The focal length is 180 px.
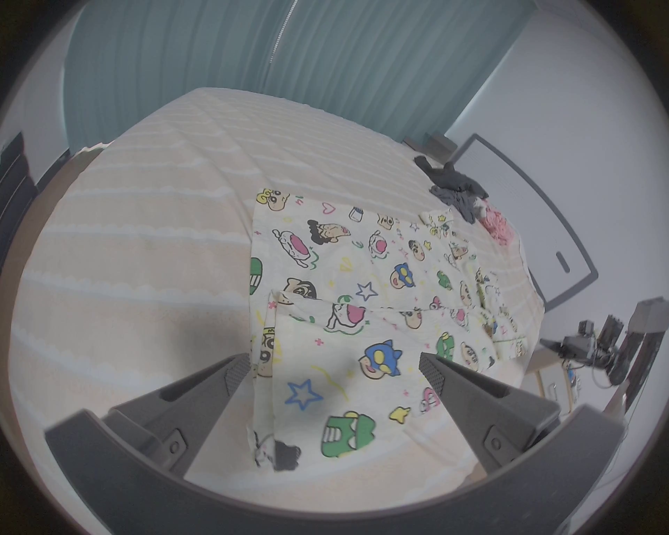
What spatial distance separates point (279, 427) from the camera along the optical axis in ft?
0.31

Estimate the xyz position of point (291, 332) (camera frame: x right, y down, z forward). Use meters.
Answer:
(-0.036, 0.054, 0.144)

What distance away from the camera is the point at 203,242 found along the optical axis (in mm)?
173

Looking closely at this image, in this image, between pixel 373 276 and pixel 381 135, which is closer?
pixel 373 276

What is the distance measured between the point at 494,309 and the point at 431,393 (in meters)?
0.34

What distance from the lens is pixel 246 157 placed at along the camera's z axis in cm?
28.2

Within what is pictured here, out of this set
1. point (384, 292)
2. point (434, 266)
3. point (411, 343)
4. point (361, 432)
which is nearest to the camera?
point (361, 432)

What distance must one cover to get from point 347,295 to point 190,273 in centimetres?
16.8

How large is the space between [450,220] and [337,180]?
32.2 centimetres

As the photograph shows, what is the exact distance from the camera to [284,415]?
0.333ft

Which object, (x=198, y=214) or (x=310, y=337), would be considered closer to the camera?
(x=310, y=337)

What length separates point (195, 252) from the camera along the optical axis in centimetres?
16.4

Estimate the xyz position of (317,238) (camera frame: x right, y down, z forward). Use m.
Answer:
(-0.023, -0.039, 0.241)

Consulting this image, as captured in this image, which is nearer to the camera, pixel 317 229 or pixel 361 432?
pixel 361 432

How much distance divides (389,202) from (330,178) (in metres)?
0.15

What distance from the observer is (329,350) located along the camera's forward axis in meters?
0.14

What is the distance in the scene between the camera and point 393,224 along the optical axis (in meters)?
0.34

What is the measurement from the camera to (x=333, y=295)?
195 millimetres

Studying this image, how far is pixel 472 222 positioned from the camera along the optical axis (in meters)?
0.67

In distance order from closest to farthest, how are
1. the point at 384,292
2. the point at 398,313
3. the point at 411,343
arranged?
the point at 411,343
the point at 398,313
the point at 384,292

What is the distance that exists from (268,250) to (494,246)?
0.96 meters

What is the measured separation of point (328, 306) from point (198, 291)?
12.4 centimetres

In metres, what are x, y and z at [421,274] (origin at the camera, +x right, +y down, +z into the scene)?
(0.151, 0.012, 0.294)
